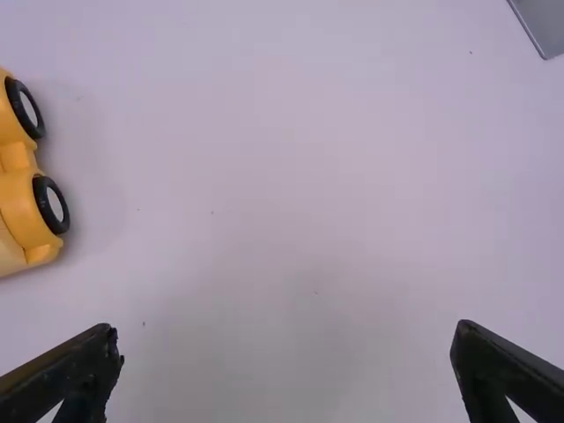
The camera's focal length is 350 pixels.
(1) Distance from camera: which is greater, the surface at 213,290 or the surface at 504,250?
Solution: The surface at 504,250
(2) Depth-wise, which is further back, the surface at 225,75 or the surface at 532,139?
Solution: The surface at 532,139
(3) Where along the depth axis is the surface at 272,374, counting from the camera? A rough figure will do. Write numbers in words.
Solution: One hundred sixty-nine millimetres
